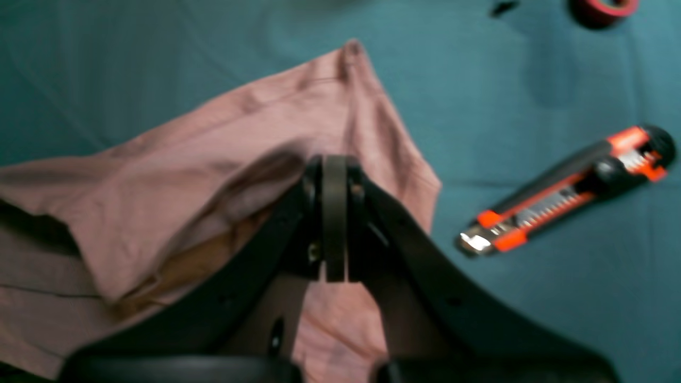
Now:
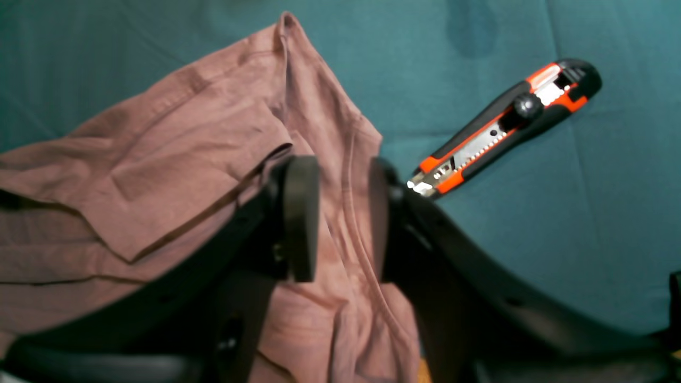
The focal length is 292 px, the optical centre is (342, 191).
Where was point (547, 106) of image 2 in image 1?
[629, 173]
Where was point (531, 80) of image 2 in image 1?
[614, 142]
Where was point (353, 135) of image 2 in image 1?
[409, 179]
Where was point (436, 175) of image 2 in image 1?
[494, 230]
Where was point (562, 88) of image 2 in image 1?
[642, 155]
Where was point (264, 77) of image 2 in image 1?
[323, 104]
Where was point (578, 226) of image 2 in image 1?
[643, 303]
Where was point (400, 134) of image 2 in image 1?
[461, 183]
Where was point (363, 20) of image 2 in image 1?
[432, 55]
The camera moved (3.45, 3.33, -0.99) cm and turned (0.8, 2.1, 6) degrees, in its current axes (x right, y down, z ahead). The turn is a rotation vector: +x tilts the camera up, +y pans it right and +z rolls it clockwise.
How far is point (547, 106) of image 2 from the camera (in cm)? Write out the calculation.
Same point in image 1: (629, 173)
Lens distortion: small
Corrected for the turn = (629, 173) rotated by (-0.8, -2.1, -6) degrees = (605, 149)
Disparity in x = 605 - 547 = 58 px
Pixels from centre = 605 - 342 = 263 px
Depth = (focal length * move right - pixels from centre * move ahead) / disparity = (292 * 3.45 - 263 * (-0.99)) / 58 = (1007.4 - (-260.37)) / 58 = 1267.77 / 58 = 21.9 cm
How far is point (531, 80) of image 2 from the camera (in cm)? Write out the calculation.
Same point in image 1: (614, 142)
Lens distortion: small
Corrected for the turn = (614, 142) rotated by (-0.8, -2.1, -6) degrees = (588, 121)
Disparity in x = 588 - 531 = 57 px
Pixels from centre = 588 - 342 = 246 px
Depth = (focal length * move right - pixels from centre * move ahead) / disparity = (292 * 3.45 - 246 * (-0.99)) / 57 = (1007.4 - (-243.54)) / 57 = 1250.94 / 57 = 21.9 cm
